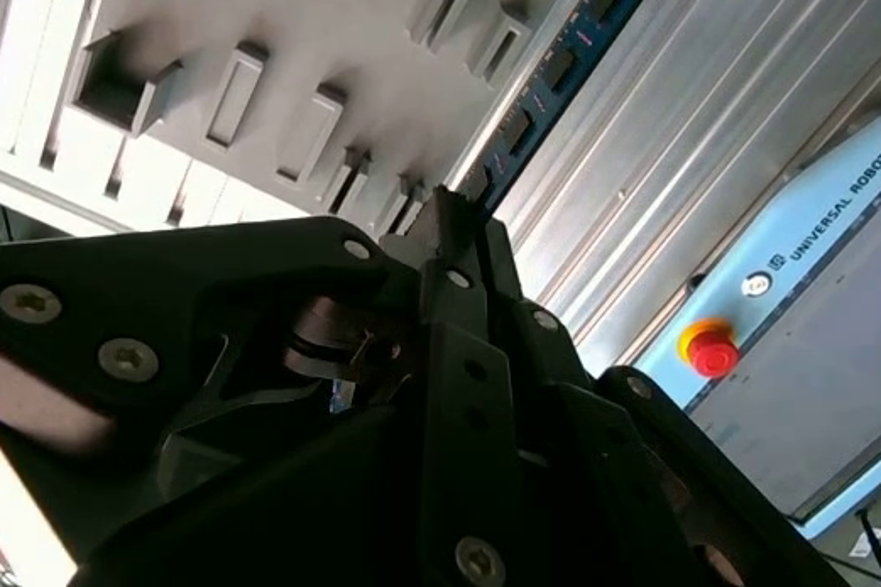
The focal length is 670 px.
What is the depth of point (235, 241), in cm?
10.7
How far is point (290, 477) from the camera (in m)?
0.074
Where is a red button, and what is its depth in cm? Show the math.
Position in the image: (711, 351)
Opposite edges: (699, 333), (726, 374)
Apparent size = √((726 - 699)² + (374 - 333)²) = 49 px
Actual size ≈ 3.1 cm
Depth = focal length × actual size / apparent size = 670 × 3.1 / 49 = 42.4 cm
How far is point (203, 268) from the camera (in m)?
0.097
